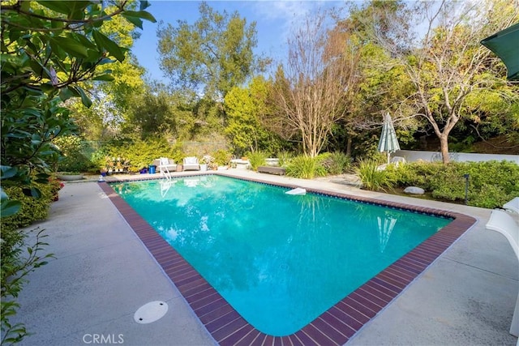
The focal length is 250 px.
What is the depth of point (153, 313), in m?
2.506
